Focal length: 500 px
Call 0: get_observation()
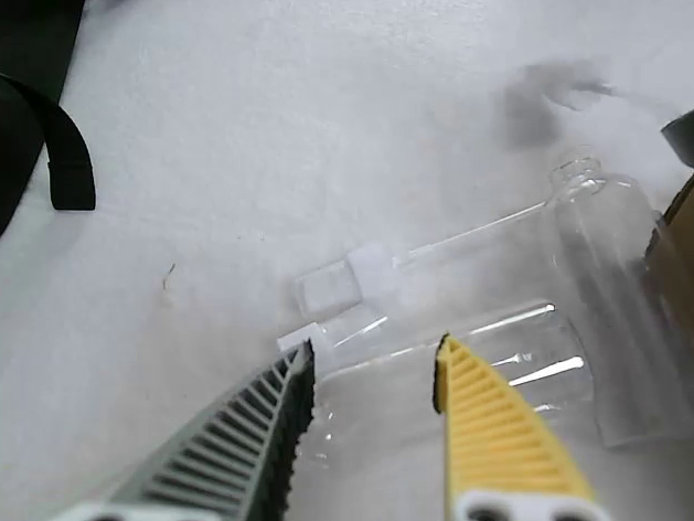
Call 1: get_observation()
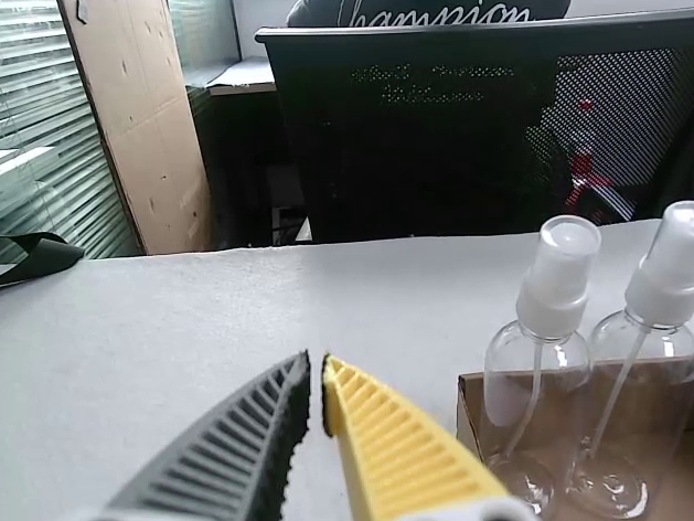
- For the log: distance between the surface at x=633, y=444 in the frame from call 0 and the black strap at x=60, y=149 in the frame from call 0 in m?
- 0.29 meters
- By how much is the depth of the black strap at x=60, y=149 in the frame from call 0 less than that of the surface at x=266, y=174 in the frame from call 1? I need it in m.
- 2.01 meters
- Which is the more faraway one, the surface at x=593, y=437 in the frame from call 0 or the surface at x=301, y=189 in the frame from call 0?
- the surface at x=301, y=189 in the frame from call 0
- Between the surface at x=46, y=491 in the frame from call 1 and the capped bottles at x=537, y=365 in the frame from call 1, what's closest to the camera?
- the capped bottles at x=537, y=365 in the frame from call 1
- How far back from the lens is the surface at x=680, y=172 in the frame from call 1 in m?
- 0.63 meters
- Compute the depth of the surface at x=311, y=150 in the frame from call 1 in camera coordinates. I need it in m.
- 0.67 meters
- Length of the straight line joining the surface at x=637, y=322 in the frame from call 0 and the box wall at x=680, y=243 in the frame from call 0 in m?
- 0.03 meters
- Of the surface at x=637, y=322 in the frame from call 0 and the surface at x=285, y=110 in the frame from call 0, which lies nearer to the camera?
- the surface at x=637, y=322 in the frame from call 0
